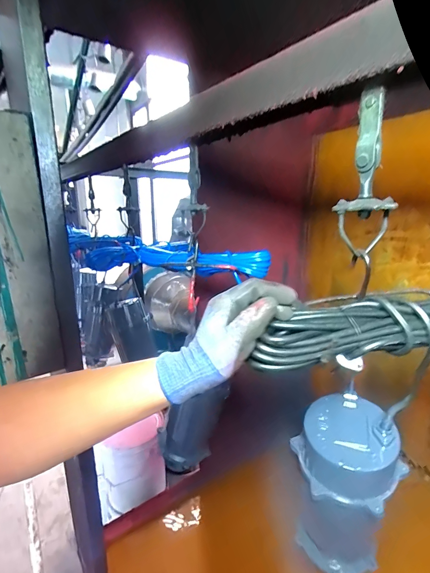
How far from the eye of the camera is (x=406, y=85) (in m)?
0.921

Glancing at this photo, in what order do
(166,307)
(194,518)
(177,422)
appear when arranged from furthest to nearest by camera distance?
(166,307) > (194,518) > (177,422)

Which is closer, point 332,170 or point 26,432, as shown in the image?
point 26,432

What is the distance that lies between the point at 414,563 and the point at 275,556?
0.399 metres

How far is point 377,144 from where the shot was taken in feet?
1.278

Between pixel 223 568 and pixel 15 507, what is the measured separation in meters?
1.391

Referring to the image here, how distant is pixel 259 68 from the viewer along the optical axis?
46.6cm

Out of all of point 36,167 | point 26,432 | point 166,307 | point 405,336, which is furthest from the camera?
point 166,307

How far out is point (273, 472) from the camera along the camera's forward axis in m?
1.187

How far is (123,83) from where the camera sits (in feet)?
3.257

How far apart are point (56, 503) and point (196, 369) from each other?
2053 mm

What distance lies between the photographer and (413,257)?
1056mm

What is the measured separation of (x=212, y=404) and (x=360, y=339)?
0.514m

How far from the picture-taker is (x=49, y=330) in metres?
0.655

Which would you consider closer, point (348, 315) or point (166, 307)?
point (348, 315)

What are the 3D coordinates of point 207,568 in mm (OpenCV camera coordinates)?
(-26, 915, 1033)

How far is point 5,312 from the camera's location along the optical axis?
0.592m

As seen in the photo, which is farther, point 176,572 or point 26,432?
point 176,572

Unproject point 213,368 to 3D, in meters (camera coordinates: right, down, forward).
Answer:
(-0.001, 0.087, 0.334)

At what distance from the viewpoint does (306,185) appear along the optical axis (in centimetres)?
131.3

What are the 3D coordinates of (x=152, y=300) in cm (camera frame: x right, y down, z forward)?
(-54.4, 12.0, 277.8)

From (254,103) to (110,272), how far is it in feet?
5.476

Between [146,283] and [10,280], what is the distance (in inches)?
91.35
